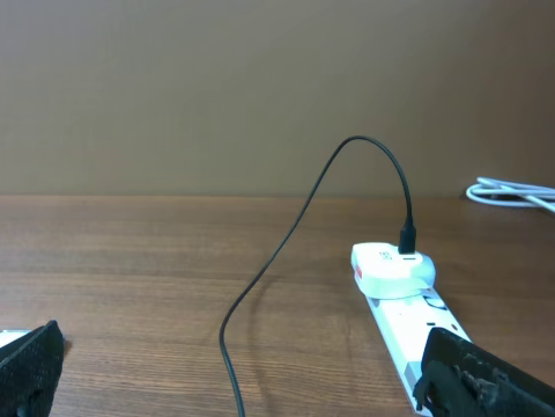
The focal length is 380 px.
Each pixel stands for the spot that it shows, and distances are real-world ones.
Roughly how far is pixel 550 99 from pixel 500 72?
0.285ft

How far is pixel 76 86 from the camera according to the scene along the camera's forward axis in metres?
0.55

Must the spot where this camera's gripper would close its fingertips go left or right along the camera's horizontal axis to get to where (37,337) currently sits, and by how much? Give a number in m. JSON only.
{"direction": "left", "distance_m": 0.045}

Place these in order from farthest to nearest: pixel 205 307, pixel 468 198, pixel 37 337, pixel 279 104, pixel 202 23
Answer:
pixel 468 198 > pixel 279 104 > pixel 202 23 > pixel 205 307 > pixel 37 337

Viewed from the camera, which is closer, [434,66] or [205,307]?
[205,307]

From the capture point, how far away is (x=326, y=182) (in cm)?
62.6

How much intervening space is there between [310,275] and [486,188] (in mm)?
354

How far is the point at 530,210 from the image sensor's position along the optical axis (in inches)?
23.35

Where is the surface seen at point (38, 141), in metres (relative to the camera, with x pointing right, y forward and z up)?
(-0.400, 0.590, 0.111)

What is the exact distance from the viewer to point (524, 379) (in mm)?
71

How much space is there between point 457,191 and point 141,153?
0.52 metres

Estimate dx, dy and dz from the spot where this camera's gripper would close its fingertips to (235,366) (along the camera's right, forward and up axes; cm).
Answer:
(-2.7, 22.0, -9.9)

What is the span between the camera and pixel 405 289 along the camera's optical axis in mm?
351

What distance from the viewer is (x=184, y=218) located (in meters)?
0.56

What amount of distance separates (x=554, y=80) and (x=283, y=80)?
37.8 centimetres

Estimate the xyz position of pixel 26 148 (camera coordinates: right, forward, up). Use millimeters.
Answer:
(-426, 595, 101)

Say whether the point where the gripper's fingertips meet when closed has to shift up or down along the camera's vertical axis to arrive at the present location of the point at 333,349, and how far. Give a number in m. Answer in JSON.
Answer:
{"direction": "down", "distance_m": 0.089}

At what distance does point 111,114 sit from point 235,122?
198 millimetres

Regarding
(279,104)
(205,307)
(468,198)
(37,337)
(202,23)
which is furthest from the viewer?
(468,198)

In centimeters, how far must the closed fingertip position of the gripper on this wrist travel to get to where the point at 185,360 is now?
25.2

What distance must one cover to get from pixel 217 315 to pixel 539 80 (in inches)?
21.53

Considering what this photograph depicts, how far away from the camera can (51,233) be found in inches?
19.96

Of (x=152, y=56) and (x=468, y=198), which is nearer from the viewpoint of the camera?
(x=152, y=56)

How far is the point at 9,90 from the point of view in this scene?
0.55 metres

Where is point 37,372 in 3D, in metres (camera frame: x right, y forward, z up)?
(-0.054, 0.079, -0.037)

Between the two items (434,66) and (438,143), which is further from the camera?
(438,143)

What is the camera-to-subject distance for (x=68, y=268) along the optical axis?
0.43 m
